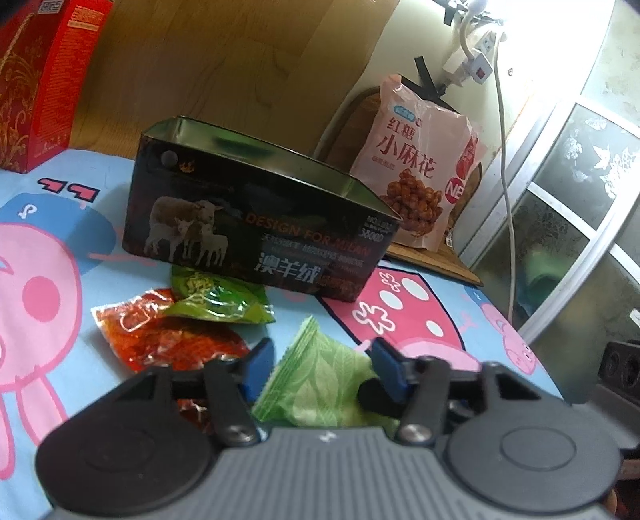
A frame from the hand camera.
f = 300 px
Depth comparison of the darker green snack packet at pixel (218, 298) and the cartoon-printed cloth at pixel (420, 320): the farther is the cartoon-printed cloth.
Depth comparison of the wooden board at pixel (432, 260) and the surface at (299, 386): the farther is the wooden board at pixel (432, 260).
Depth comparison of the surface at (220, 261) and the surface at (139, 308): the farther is the surface at (220, 261).
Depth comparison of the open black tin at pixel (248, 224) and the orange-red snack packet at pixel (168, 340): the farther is the open black tin.
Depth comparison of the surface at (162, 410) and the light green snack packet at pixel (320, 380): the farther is the light green snack packet at pixel (320, 380).
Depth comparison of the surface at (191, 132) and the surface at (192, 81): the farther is the surface at (192, 81).
